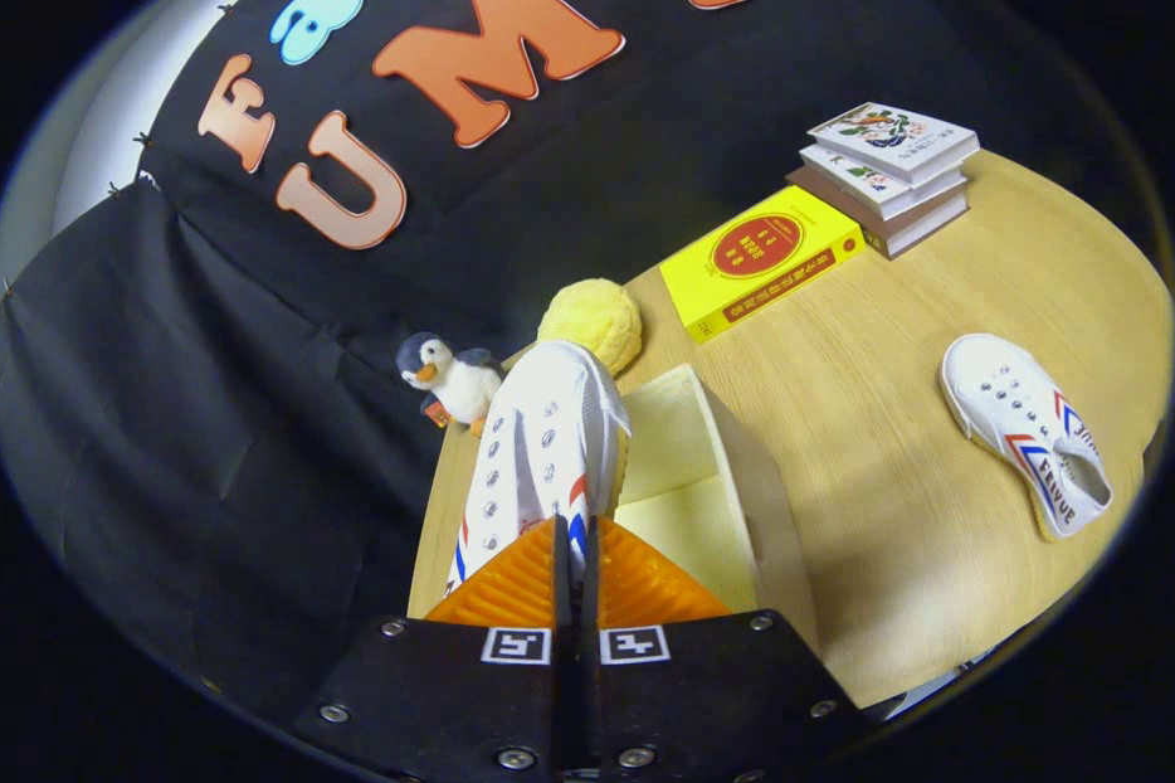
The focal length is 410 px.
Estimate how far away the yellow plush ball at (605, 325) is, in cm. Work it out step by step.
Actual size: about 13.7 cm
Edges: (552, 300), (641, 342)
Apparent size = sqrt((641 - 552)^2 + (342 - 300)^2) = 98 px
Depth = focal length * actual size / apparent size = 410 * 13.7 / 98 = 57.3 cm
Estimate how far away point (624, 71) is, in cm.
54.4
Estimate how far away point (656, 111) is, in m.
0.595
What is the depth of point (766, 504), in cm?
22.1
